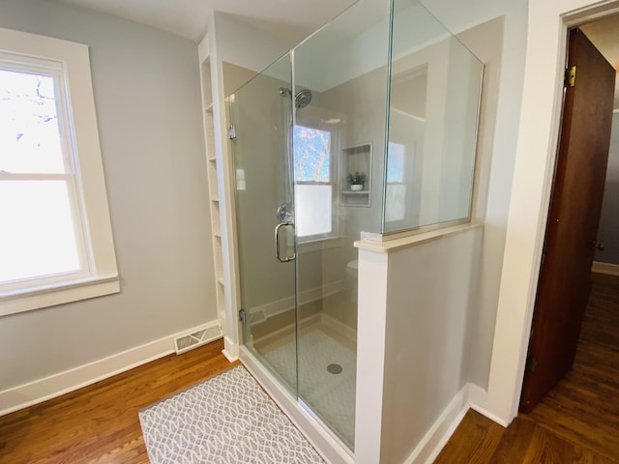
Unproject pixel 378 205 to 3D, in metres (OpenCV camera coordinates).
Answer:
(0.53, -0.20, 1.92)

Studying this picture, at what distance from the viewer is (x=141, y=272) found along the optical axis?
1941 mm

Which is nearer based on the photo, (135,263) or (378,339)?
(378,339)

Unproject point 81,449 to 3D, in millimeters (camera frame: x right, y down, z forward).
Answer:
(-1213, 1156, 1337)

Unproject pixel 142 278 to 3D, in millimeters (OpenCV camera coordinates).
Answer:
(-1295, 364, 1949)

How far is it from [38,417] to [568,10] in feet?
11.3

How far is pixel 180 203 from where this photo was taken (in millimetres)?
2047

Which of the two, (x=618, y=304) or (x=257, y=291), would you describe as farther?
(x=618, y=304)

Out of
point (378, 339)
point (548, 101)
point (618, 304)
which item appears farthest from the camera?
point (618, 304)

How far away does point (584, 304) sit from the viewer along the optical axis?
5.99 feet

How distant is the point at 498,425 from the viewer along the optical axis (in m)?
1.41

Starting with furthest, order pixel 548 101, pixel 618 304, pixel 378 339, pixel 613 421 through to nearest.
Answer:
pixel 618 304, pixel 613 421, pixel 548 101, pixel 378 339

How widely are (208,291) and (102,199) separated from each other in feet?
3.52

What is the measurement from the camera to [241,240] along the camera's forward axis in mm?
1984

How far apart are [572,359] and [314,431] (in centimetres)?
191

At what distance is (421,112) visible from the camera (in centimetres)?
145

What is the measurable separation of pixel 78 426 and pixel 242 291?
1179mm

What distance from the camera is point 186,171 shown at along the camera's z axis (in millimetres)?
2039

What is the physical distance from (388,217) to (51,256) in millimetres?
2165

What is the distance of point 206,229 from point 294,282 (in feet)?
2.97

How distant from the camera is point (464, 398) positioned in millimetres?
1518

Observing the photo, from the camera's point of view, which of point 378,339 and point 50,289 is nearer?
point 378,339

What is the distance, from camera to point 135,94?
1.79m
